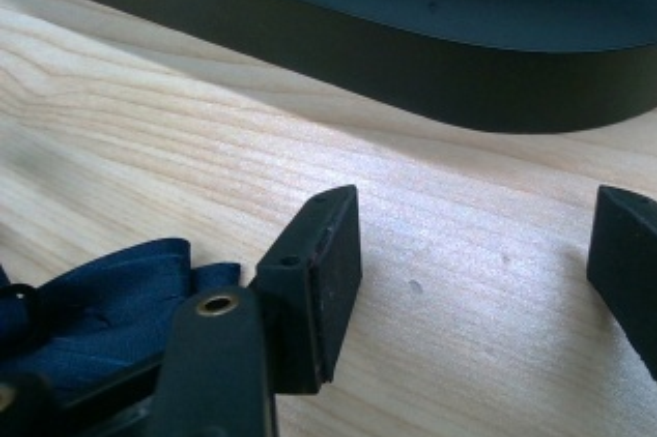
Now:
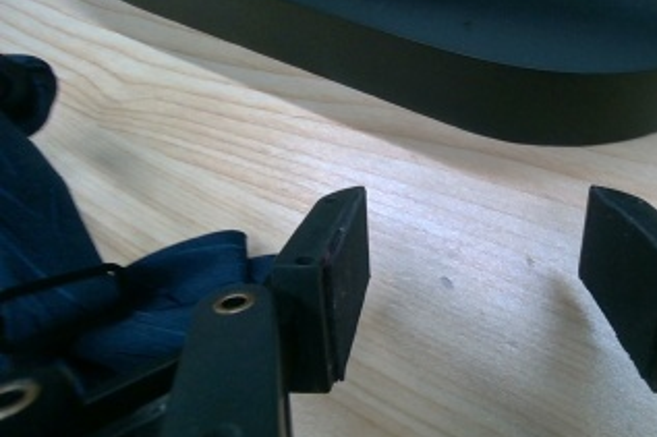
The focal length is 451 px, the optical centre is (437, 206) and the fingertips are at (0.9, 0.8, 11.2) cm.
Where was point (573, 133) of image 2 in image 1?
[548, 120]
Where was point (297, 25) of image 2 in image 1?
[243, 7]
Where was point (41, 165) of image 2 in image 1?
out of view
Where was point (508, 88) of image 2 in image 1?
[478, 71]
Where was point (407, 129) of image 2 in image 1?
[369, 120]
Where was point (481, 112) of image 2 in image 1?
[450, 99]
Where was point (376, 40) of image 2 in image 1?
[331, 21]
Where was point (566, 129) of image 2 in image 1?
[541, 115]
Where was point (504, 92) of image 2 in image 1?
[474, 76]
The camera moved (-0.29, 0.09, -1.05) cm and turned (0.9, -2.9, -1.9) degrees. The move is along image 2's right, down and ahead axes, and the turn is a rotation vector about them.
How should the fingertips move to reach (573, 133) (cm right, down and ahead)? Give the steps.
In image 1: (548, 120)
Lens distortion: small
With the camera's turn undone = (548, 120) rotated by (-0.9, 2.9, 1.9) degrees = (575, 130)
Disparity in y = 130 - 133 = -3 px, too small to triangulate
Depth by eye ≈ 13.1 cm
Right of the camera = (x - centre x) * depth / focal length = (573 - 437) * 13.1 / 451 = 4.0 cm
Down from the camera = (y - centre y) * depth / focal length = (133 - 206) * 13.1 / 451 = -2.1 cm
From the fingertips = (right, down, depth) - fingertips = (4.0, -2.1, 13.1) - (0.9, 0.8, 11.2) = (3.1, -2.9, 1.9) cm
Would the fingertips close on that exact spot? no
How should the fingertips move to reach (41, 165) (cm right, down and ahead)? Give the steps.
In image 1: out of view, so can't triangulate
Depth by eye ≈ 9.8 cm
Right of the camera = (x - centre x) * depth / focal length = (41 - 437) * 9.8 / 451 = -8.6 cm
Down from the camera = (y - centre y) * depth / focal length = (165 - 206) * 9.8 / 451 = -0.9 cm
From the fingertips = (right, down, depth) - fingertips = (-8.6, -0.9, 9.8) - (0.9, 0.8, 11.2) = (-9.5, -1.7, -1.4) cm
Would the fingertips close on that exact spot? no
